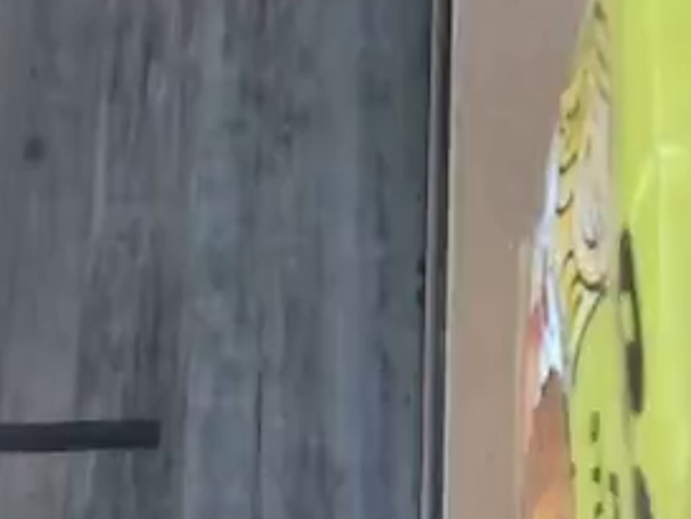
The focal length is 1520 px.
I want to know how far point (115, 292) is from the camera.
Answer: Approx. 103.7 cm
Kindly provide the distance between point (11, 31) and point (213, 269).
Answer: Approx. 22.6 cm
Point (26, 26) is how far from point (107, 322)?
Answer: Approx. 22.4 cm
What's the camera's distance to point (348, 320)?
Answer: Approx. 102.6 cm
